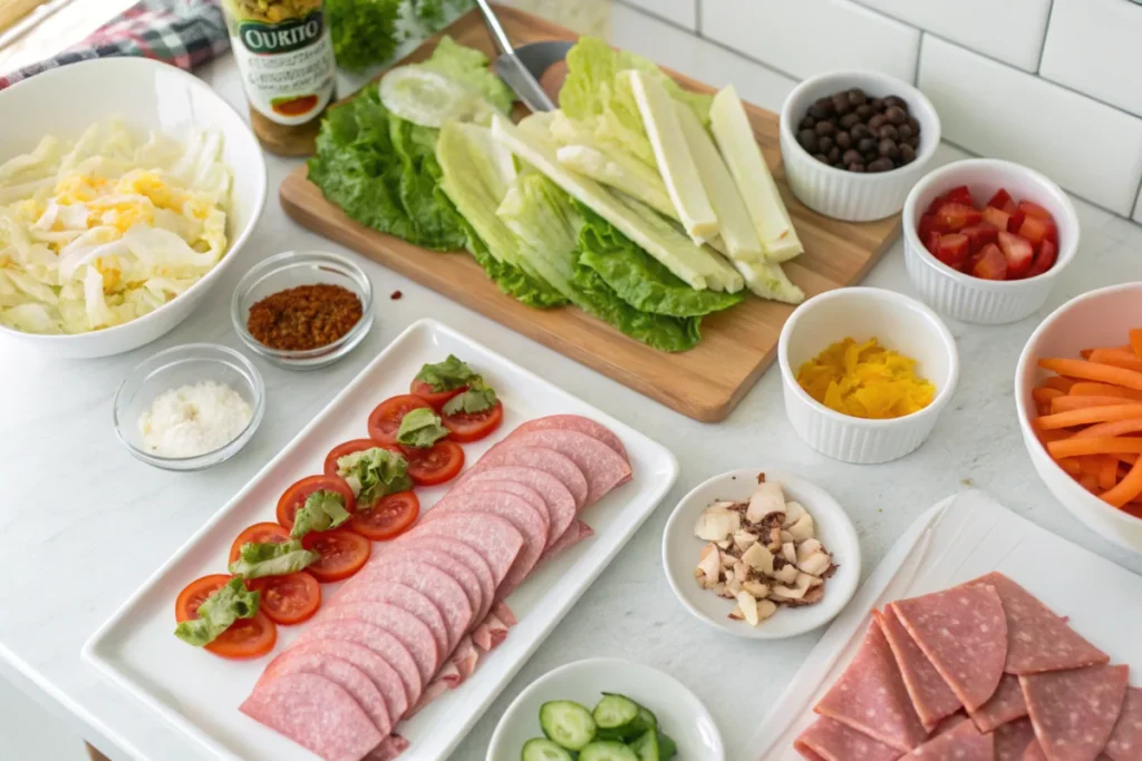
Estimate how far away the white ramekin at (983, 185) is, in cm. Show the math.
Opposite edges: (903, 239), (1080, 239)
True size ≈ 9.8 cm
Size in the image = 1080 - 903 = 177 px
Focal length ≈ 2070 px
Distance = focal length × true size / size in the image = 2070 × 9.8 / 177 = 114.6 cm
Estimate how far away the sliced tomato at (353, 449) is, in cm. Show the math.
Opposite edges: (323, 472), (395, 446)
True size ≈ 4.1 cm
Size in the image = √((395 - 323)² + (472 - 446)²) = 77 px
Distance = focal length × true size / size in the image = 2070 × 4.1 / 77 = 110.2 cm
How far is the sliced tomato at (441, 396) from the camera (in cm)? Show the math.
Opposite edges: (410, 385), (465, 390)
True size ≈ 3.0 cm
Size in the image = √((465 - 410)² + (390 - 385)²) = 55 px
Distance = focal length × true size / size in the image = 2070 × 3.0 / 55 = 112.9 cm
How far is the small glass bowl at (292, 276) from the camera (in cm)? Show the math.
Opposite edges: (230, 309), (373, 310)
True size ≈ 8.3 cm
Size in the image = √((373 - 230)² + (310 - 309)²) = 143 px
Distance = focal length × true size / size in the image = 2070 × 8.3 / 143 = 120.1 cm
